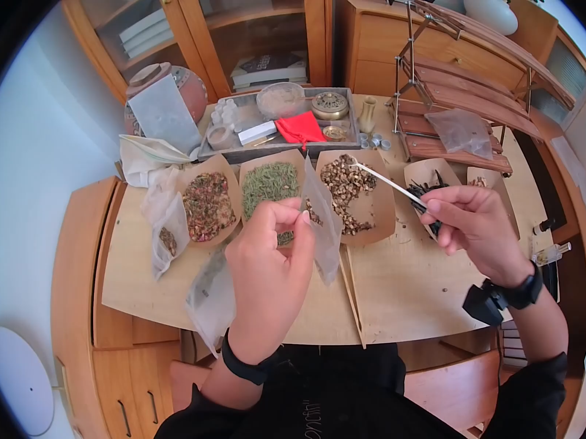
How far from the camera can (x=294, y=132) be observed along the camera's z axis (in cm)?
38.2

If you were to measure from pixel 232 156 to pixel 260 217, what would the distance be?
27.9 cm

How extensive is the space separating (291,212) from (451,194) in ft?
0.535

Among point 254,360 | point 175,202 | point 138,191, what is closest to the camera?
point 254,360

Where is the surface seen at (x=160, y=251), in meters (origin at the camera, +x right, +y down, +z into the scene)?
(-0.209, 0.046, 0.306)

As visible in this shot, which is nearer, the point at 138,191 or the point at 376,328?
the point at 376,328

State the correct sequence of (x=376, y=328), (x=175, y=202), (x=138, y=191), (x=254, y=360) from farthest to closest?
(x=138, y=191) → (x=175, y=202) → (x=376, y=328) → (x=254, y=360)

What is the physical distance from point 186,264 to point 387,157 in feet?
1.367

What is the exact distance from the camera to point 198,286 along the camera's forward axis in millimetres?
310

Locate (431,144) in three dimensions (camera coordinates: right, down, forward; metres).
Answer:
(0.262, -0.150, 0.355)

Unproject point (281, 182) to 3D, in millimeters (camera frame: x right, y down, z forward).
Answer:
(-20, -63, 385)

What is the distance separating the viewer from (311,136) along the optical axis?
15.50 inches

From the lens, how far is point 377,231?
32.7cm

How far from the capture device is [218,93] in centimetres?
65.6

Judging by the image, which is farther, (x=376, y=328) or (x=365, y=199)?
(x=365, y=199)

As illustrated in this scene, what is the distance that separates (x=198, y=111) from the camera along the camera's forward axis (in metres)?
0.428

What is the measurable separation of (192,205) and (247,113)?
0.255 meters

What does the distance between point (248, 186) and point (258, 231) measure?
0.223 meters

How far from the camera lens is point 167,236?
0.361 meters

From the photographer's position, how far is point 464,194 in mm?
177

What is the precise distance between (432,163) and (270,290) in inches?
14.71

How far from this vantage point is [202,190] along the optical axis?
15.50 inches
